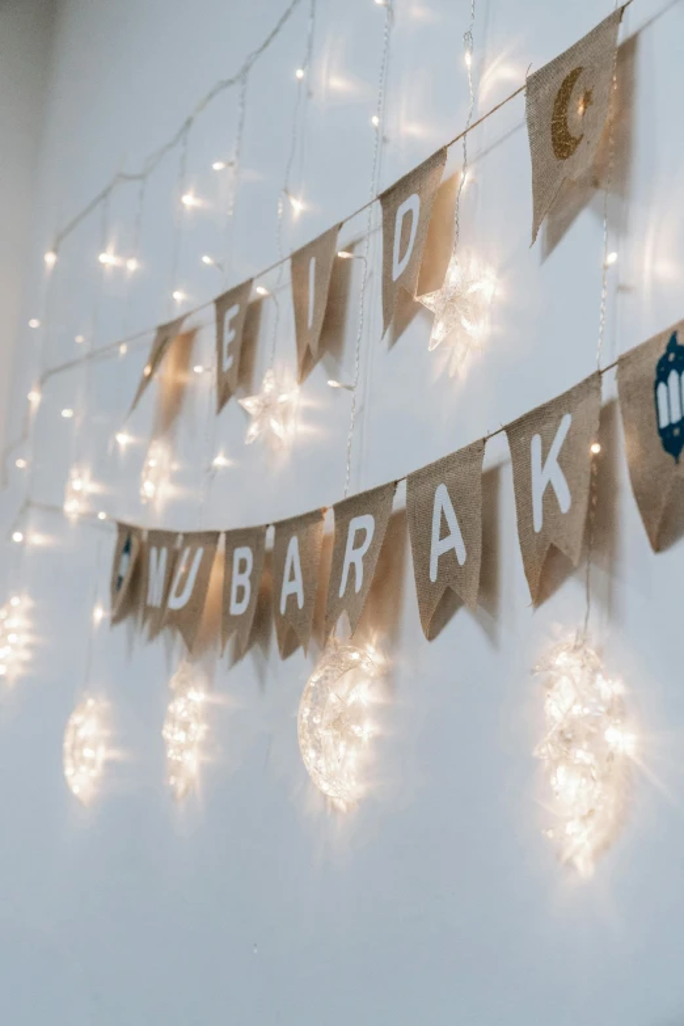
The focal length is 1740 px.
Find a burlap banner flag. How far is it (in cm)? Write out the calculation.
Location: (570, 112)
Edges: (533, 240), (623, 7)
Size in pixels = √((623 − 533)² + (240 − 7)²) = 250 px
Physical size ≈ 18.1 cm
Depth = focal length × physical size ÷ size in pixels = 1740 × 18.1 ÷ 250 = 126.0 cm
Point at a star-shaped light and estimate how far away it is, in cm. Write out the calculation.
Location: (461, 309)
Edges: (452, 374), (469, 258)
Size in pixels = √((469 − 452)² + (374 − 258)²) = 117 px
Physical size ≈ 9.2 cm
Depth = focal length × physical size ÷ size in pixels = 1740 × 9.2 ÷ 117 = 136.8 cm
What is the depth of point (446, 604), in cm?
135.4
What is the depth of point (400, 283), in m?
1.446
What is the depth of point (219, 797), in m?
1.652
